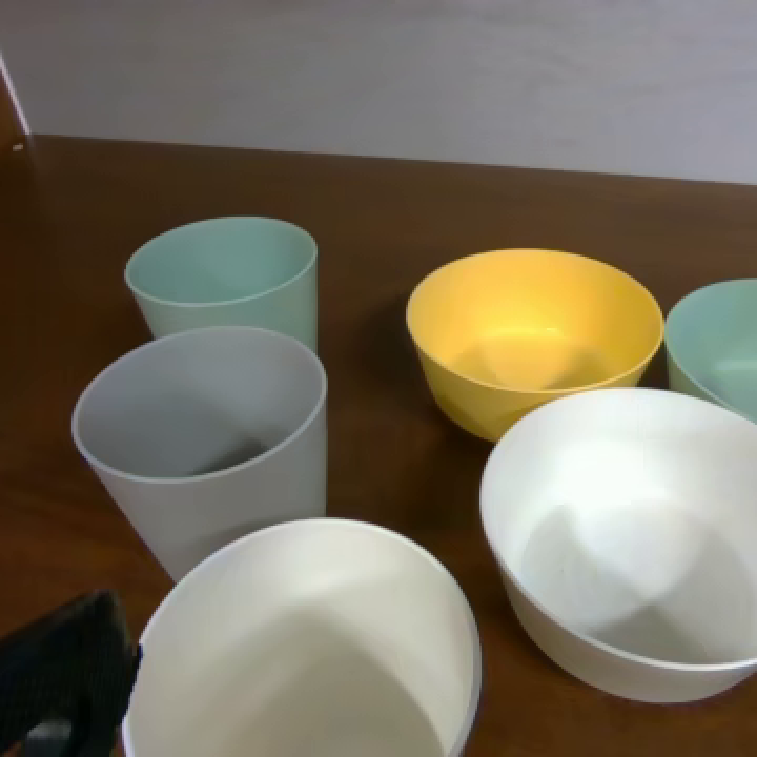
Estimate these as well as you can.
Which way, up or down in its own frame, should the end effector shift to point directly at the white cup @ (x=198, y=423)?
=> Down.
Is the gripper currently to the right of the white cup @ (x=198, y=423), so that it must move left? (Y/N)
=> Y.
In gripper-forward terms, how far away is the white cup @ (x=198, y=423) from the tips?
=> 6.0 inches.
